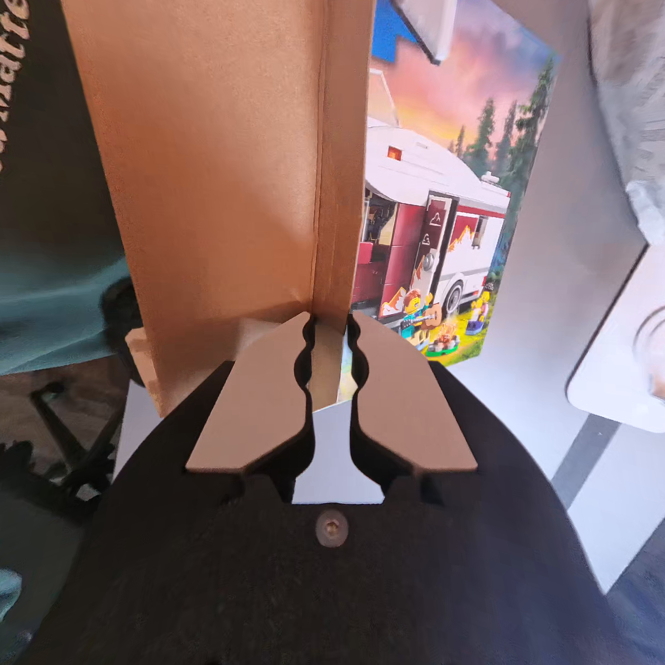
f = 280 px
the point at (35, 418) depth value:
1169 millimeters
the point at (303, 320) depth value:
118 millimeters
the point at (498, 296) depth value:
320 millimeters
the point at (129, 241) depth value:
99 millimeters
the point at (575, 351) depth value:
338 millimeters
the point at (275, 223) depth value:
123 millimeters
